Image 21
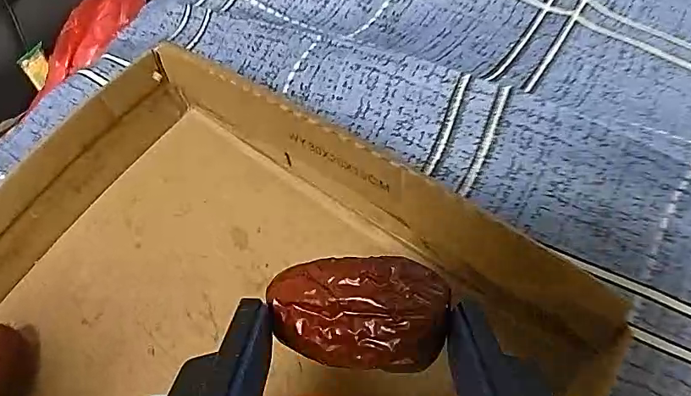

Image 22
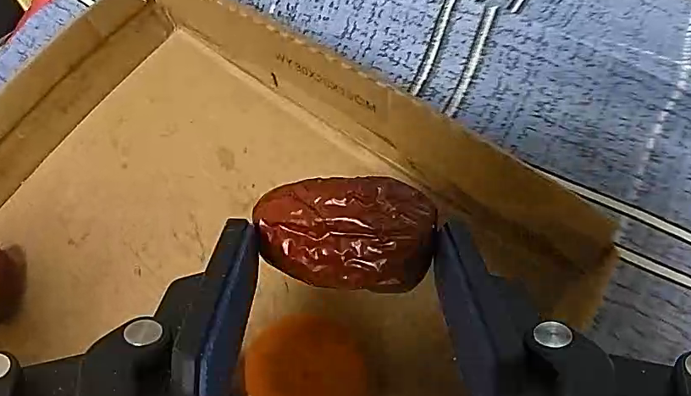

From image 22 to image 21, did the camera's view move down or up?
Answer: Up.
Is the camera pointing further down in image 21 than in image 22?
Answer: No.
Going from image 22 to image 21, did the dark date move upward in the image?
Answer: No.
